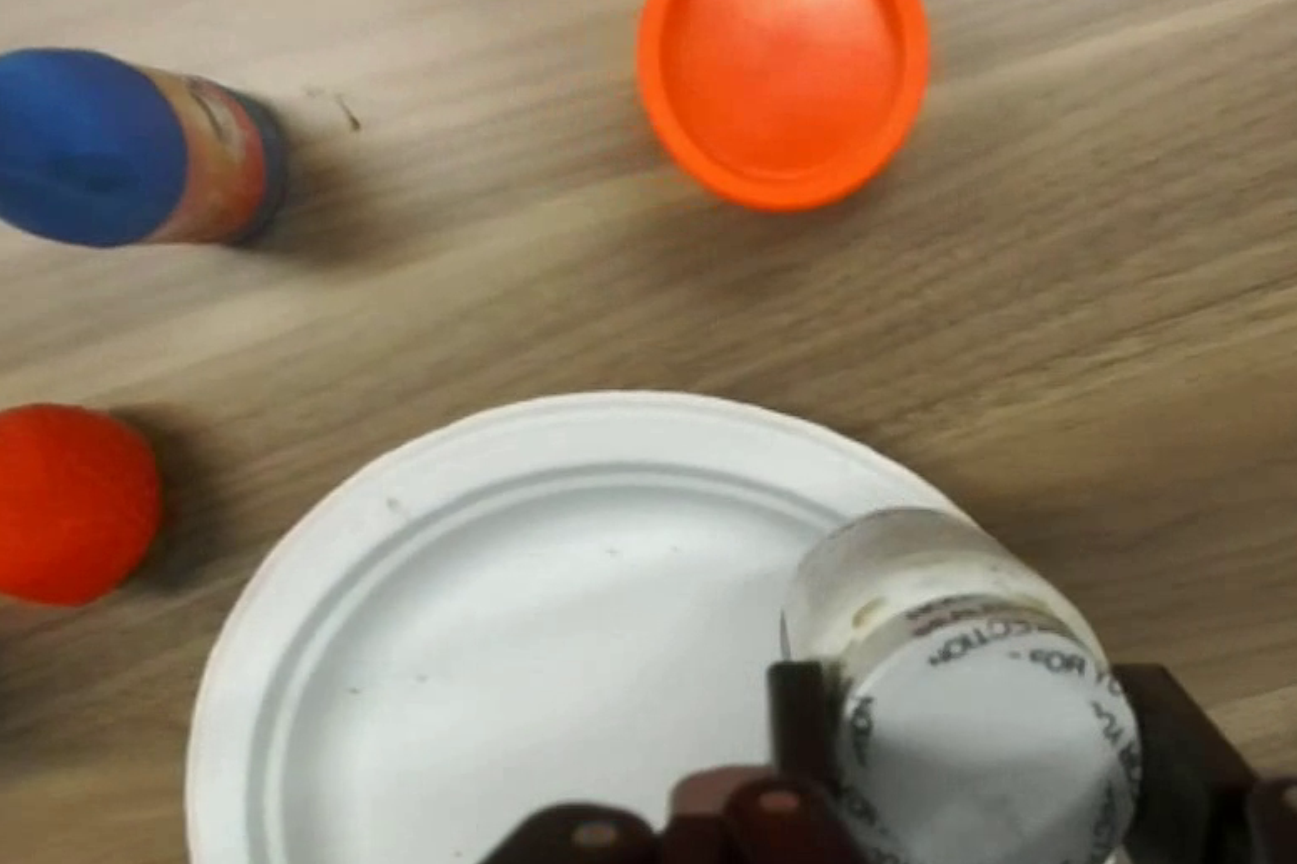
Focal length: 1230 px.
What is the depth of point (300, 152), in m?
0.27
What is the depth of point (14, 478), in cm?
24.4
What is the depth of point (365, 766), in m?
0.30
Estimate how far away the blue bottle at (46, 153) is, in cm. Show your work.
Actual size ~ 3.1 cm
Edges: (26, 232), (73, 49)
Size in pixels = sqrt((73 - 26)**2 + (232 - 49)**2) = 189 px
Distance from the camera = focal length * actual size / size in pixels = 1230 * 3.1 / 189 = 20.2 cm
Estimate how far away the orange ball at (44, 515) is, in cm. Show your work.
Actual size ~ 4.3 cm
Edges: (18, 408), (67, 607)
Size in pixels = sqrt((67 - 18)**2 + (607 - 408)**2) = 205 px
Distance from the camera = focal length * actual size / size in pixels = 1230 * 4.3 / 205 = 25.8 cm
